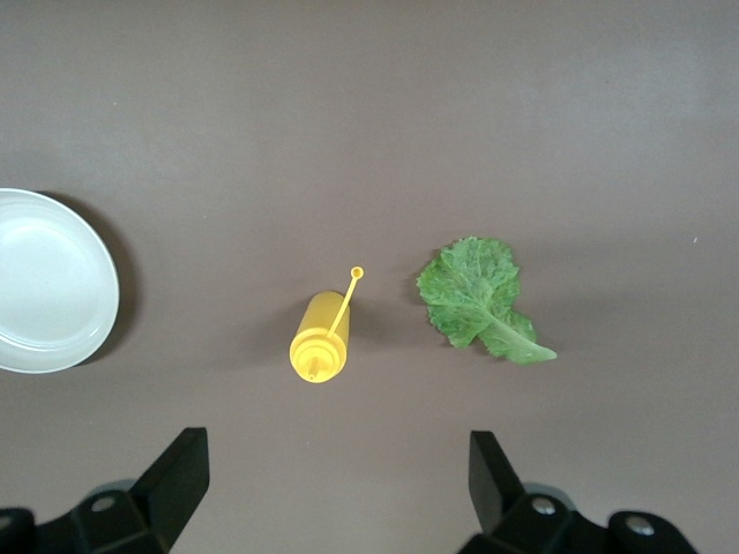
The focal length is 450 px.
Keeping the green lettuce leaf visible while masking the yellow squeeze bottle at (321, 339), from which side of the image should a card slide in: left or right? Left
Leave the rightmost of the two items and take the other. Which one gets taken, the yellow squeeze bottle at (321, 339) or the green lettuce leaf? The yellow squeeze bottle
